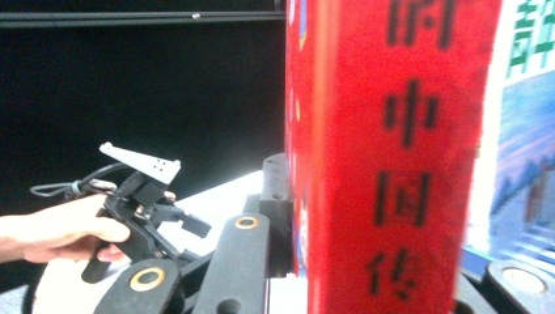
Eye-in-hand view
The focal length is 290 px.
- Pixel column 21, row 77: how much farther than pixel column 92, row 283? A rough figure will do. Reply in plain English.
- Along the viewing axis, pixel column 21, row 77 lies beyond pixel column 92, row 283 by 54 centimetres.
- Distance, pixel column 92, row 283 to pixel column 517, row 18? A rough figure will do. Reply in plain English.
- Straight-line distance, pixel column 92, row 283 to pixel column 517, row 18: 46 centimetres.
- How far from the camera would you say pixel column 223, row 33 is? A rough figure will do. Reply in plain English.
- From the lens, pixel column 223, row 33 is about 124 centimetres away.
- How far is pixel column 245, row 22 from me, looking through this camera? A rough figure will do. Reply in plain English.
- Pixel column 245, row 22 is at a depth of 129 centimetres.
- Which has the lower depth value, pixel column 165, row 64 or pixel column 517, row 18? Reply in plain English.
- For pixel column 165, row 64 versus pixel column 517, row 18, closer to the camera is pixel column 517, row 18.
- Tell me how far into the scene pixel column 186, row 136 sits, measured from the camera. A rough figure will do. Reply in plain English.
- Looking through the camera, pixel column 186, row 136 is about 122 centimetres away.
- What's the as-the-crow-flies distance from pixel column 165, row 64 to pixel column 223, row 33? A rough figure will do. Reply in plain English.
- As the crow flies, pixel column 165, row 64 to pixel column 223, row 33 is 29 centimetres.
